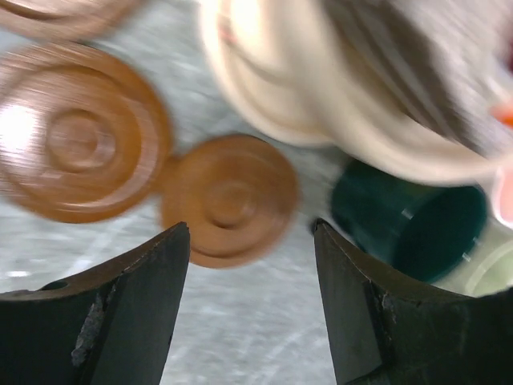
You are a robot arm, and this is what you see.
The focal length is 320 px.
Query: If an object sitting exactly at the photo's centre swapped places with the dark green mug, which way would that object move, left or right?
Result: right
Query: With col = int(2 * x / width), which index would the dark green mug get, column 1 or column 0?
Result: column 1
